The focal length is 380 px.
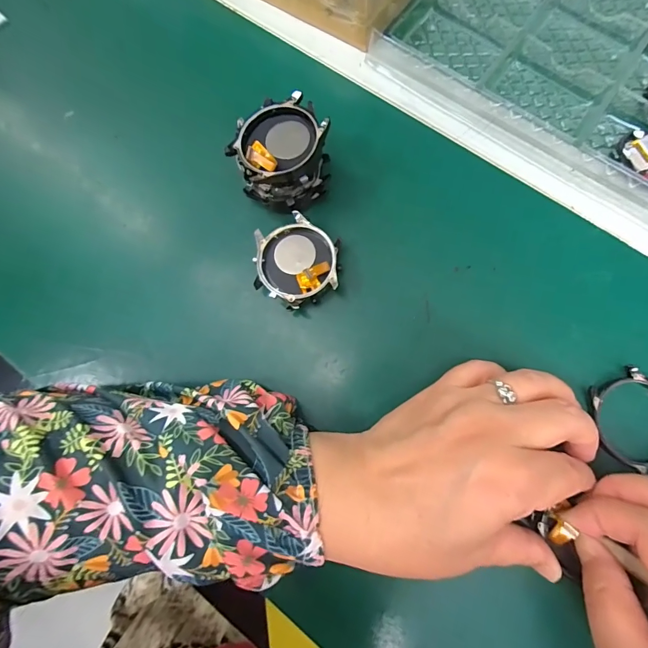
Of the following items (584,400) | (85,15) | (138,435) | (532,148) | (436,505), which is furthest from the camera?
(85,15)

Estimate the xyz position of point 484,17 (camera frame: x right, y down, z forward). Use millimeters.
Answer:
(118, -225, 257)

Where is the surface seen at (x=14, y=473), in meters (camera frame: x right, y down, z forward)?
(-0.119, 0.058, 0.161)

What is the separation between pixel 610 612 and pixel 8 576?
0.789 feet

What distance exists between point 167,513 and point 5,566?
2.39 inches

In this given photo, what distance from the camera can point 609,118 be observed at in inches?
9.15

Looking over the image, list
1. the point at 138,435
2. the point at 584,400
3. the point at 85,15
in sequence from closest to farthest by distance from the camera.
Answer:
the point at 138,435 → the point at 584,400 → the point at 85,15

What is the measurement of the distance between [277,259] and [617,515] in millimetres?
210

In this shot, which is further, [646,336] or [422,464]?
[646,336]

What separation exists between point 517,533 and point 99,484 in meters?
0.19

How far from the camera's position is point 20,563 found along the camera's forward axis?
0.16m

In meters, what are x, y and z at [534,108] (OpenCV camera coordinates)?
(0.144, -0.147, 0.240)

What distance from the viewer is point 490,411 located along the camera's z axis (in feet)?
0.56

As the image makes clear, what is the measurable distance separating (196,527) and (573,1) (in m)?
0.41

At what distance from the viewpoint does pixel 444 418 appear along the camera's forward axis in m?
0.18

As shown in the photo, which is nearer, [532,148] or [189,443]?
[189,443]

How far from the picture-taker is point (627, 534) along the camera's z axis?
6.22 inches

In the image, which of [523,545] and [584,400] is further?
[584,400]

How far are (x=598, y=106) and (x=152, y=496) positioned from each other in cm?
34.4

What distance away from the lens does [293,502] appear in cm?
16.4

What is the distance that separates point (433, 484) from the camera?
158mm

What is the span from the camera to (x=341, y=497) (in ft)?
0.55

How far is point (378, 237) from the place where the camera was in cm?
23.8
